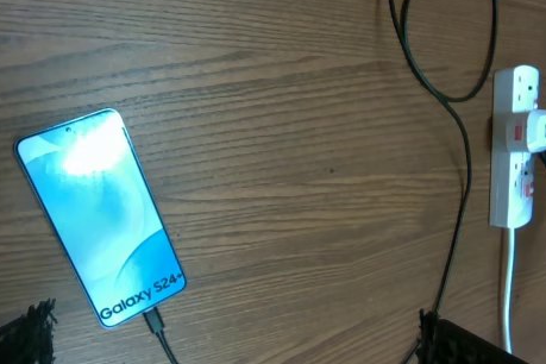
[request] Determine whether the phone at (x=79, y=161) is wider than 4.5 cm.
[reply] yes
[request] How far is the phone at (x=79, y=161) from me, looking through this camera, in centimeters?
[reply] roughly 27.9 cm
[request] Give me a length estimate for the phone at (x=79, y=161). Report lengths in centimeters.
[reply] roughly 15.7 cm
